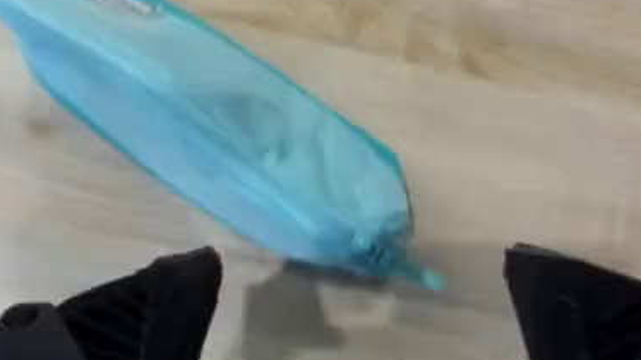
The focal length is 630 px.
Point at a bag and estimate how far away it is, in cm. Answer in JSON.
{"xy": [182, 98], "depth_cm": 27.8}
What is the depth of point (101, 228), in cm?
35.3
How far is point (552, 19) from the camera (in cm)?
37.5
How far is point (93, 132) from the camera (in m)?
0.355
